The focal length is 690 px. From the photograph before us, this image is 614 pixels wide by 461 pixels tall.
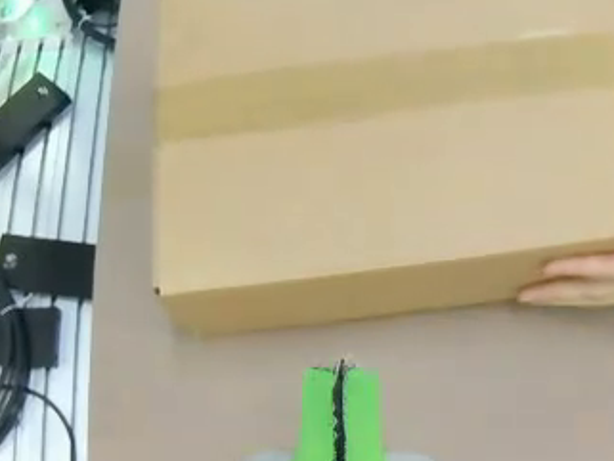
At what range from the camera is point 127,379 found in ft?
1.621

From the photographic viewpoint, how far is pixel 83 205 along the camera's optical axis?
2.365 ft

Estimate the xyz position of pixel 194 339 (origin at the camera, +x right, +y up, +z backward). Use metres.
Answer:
(-0.083, -0.081, -0.505)

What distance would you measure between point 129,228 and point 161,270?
14.2 centimetres

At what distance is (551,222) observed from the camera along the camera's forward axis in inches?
16.29

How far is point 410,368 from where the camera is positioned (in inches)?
19.34

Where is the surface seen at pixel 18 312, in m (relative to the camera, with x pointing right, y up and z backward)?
(-0.288, -0.083, -0.649)

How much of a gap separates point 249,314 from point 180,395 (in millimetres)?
87

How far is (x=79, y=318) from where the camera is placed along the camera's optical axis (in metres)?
0.663

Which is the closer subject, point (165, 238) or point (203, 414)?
point (165, 238)

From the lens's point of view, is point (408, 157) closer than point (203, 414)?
Yes

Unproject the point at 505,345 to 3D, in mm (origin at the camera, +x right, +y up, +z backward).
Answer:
(147, -85, -495)

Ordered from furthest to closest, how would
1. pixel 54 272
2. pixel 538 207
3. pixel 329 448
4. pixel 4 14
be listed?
pixel 4 14 > pixel 54 272 > pixel 538 207 > pixel 329 448

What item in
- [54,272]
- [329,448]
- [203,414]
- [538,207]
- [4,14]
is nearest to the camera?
[329,448]

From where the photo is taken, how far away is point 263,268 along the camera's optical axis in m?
0.414

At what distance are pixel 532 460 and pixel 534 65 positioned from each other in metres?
0.279

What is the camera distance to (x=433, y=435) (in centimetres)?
47.1

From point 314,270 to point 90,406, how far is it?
210mm

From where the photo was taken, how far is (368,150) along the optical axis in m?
0.442

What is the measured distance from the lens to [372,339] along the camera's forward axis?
19.75 inches

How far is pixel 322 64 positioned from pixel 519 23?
0.490ft

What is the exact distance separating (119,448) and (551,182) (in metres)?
0.351

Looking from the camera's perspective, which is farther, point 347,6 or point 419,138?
point 347,6
